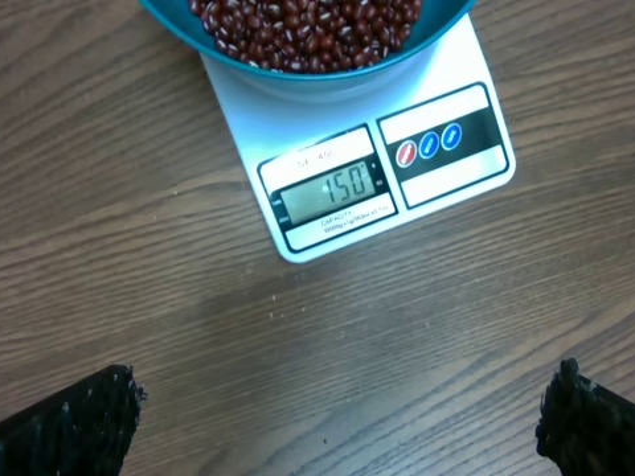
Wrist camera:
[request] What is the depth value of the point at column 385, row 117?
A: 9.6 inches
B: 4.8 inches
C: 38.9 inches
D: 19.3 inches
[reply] A
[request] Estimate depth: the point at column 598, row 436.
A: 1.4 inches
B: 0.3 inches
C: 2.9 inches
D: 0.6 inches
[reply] C
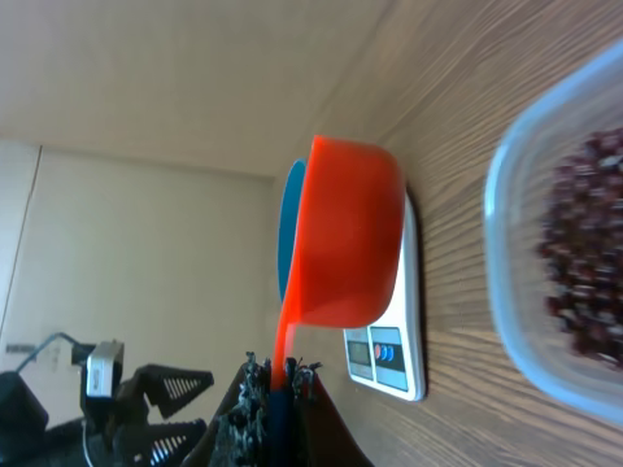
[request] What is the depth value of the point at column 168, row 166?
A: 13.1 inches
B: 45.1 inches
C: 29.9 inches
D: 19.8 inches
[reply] B
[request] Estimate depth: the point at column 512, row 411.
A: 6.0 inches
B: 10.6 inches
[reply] B
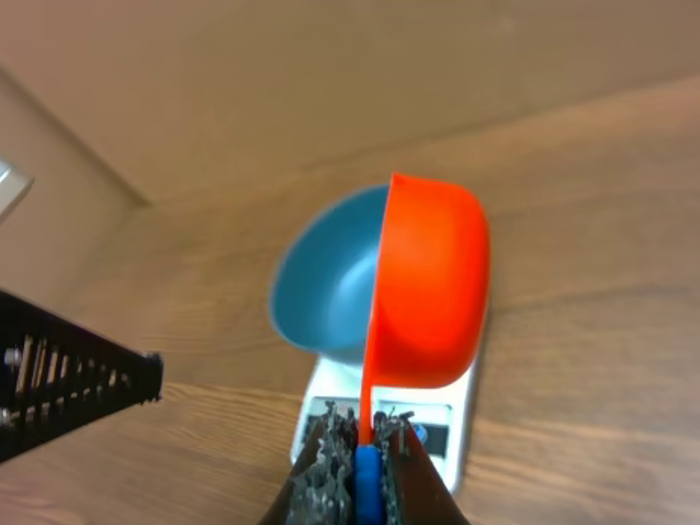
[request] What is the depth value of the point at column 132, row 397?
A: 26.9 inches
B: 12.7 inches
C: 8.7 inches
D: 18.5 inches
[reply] C
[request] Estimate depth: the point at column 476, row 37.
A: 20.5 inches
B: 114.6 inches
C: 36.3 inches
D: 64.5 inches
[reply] A
